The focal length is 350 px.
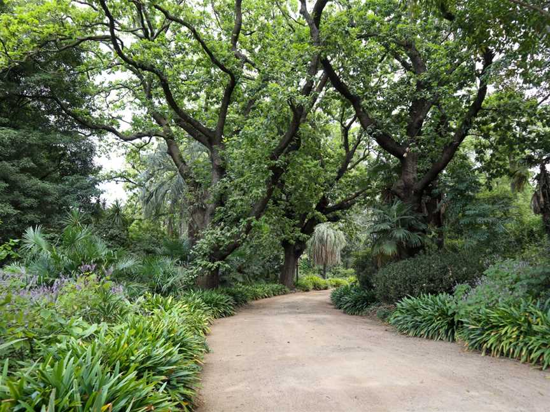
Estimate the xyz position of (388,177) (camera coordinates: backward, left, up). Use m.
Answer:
(-13.23, -4.29, 1.07)

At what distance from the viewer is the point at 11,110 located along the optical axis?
1547cm

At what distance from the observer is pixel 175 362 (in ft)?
13.5

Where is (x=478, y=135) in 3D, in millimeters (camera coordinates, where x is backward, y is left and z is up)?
(-11242, -6526, 2278)

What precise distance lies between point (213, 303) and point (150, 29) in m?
10.0

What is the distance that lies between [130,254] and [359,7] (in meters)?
11.0

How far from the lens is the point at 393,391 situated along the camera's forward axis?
3977mm

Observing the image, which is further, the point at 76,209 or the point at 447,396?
the point at 76,209

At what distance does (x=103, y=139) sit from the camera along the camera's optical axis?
16.9m

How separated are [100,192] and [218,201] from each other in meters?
5.89

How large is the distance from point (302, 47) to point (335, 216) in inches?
384

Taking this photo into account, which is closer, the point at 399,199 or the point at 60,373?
the point at 60,373

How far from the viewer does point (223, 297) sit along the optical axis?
1137 centimetres

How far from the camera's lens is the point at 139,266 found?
395 inches

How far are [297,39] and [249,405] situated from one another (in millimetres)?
11624

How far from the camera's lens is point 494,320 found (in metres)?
5.86

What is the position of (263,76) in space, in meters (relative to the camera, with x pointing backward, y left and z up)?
(-11.59, 0.39, 4.28)

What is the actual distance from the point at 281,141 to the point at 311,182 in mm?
2565

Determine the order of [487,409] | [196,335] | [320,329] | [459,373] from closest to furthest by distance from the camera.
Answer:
[487,409]
[459,373]
[196,335]
[320,329]

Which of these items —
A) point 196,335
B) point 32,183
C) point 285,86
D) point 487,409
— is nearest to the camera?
point 487,409

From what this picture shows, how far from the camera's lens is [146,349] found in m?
3.75

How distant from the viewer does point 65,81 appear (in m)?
15.6

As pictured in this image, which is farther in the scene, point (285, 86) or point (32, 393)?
point (285, 86)
